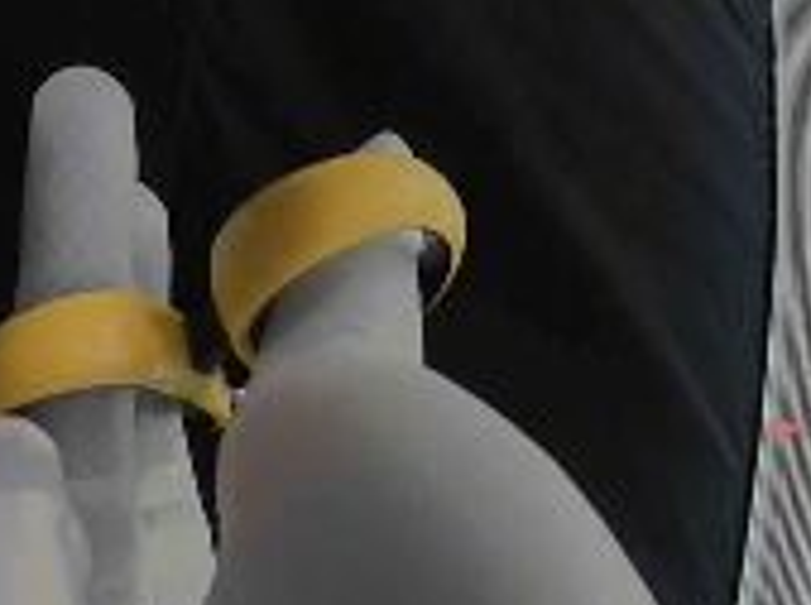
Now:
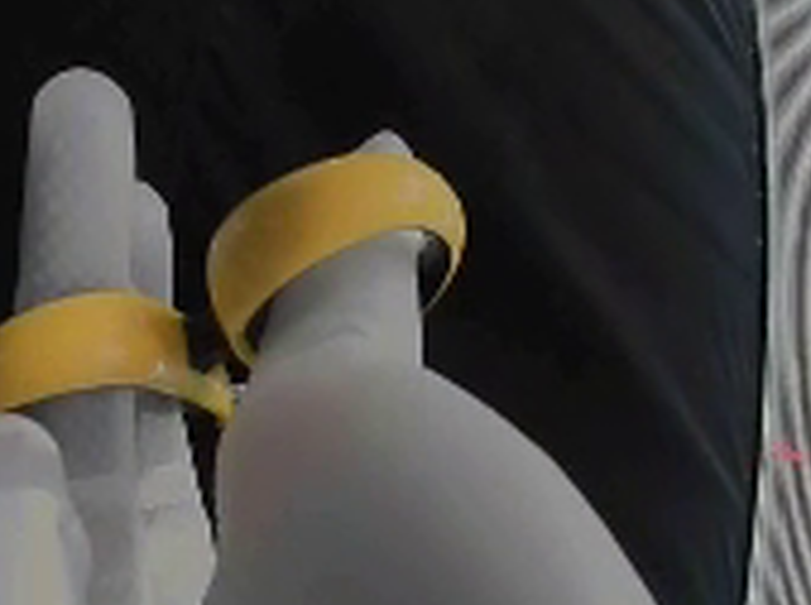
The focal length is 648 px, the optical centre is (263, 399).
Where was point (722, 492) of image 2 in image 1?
[723, 463]
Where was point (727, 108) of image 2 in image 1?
[738, 77]
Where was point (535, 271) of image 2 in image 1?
[540, 225]
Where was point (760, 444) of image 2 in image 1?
[761, 417]
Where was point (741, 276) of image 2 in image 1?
[747, 245]
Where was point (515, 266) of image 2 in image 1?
[525, 224]
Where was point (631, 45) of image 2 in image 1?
[642, 7]
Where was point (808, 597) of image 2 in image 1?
[804, 572]
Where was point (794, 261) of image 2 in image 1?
[801, 234]
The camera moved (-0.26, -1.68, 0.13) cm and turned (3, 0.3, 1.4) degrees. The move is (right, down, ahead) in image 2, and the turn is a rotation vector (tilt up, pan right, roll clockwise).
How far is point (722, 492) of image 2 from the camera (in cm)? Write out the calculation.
Match in image 1: (723, 463)
Lens distortion: too large to triangulate
Depth by eye ≈ 116.5 cm
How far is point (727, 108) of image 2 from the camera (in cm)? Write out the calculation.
Match in image 1: (738, 77)
Lens distortion: too large to triangulate
Depth by eye ≈ 117.9 cm
